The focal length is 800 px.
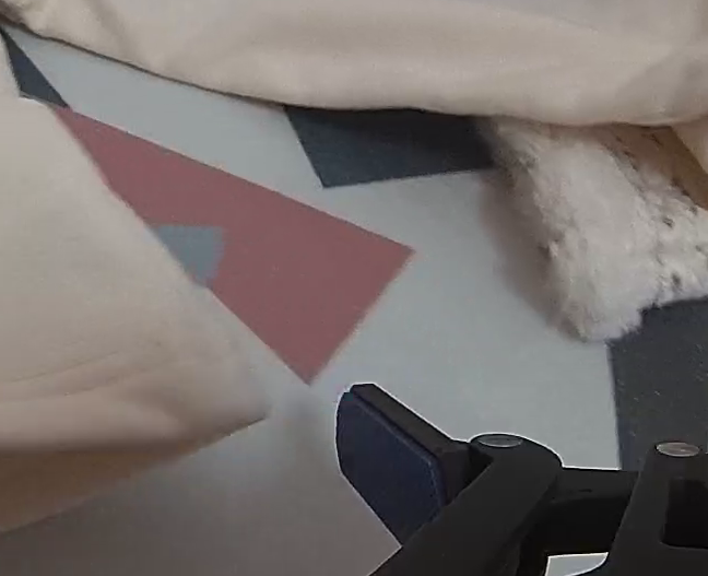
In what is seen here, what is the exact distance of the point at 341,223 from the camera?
9.11 inches

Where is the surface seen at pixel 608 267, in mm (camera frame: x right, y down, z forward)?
(66, -4, 205)

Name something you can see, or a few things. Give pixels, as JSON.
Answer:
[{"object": "fuzzy white lace cuff", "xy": [628, 223]}]

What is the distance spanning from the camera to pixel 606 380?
0.697ft

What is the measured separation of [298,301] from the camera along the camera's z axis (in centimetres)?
21.2

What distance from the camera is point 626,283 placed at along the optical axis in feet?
0.68

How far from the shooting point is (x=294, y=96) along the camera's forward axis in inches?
9.86

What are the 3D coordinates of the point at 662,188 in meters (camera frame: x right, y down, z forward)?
(0.097, -0.027, 0.241)

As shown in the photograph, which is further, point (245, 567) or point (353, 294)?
point (353, 294)

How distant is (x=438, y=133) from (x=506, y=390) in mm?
93

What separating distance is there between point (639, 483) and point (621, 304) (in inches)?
4.87

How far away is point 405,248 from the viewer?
229 millimetres

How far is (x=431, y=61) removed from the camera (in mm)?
240

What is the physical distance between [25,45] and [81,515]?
174 mm

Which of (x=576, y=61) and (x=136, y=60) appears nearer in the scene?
(x=576, y=61)

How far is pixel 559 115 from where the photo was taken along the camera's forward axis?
217 millimetres

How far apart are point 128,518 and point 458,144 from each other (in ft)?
0.51

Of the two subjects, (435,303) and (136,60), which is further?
(136,60)
